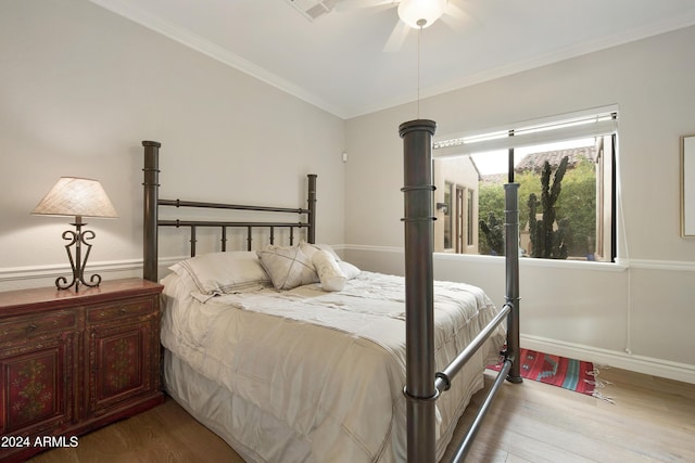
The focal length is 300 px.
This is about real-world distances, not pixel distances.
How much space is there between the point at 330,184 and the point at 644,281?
10.6 feet

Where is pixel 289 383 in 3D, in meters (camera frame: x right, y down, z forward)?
(-0.25, 0.64, 1.27)

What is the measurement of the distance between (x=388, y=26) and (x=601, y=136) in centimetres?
206

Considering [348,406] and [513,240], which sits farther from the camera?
[513,240]

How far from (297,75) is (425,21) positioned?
159 cm

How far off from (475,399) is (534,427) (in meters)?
0.37

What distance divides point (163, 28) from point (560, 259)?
3998mm

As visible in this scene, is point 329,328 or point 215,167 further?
point 215,167

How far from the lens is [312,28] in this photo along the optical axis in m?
2.42

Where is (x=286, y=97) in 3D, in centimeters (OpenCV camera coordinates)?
(-69, -151, 338)

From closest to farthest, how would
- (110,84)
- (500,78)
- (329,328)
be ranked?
(329,328), (110,84), (500,78)

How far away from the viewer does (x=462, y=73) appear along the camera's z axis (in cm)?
311

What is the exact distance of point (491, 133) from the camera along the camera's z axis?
313cm

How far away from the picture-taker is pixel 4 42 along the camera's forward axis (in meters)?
1.74

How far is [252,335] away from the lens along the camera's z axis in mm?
1504

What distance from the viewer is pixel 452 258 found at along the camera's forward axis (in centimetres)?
338

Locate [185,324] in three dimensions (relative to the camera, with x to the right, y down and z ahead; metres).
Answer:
(-1.02, 0.59, 1.89)

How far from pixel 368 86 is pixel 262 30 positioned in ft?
4.32

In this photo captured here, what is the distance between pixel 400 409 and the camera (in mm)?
1130

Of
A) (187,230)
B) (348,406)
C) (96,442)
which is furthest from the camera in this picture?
(187,230)

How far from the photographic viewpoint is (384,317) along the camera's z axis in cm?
153

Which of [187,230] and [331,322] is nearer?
[331,322]

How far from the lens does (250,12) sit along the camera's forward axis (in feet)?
7.34
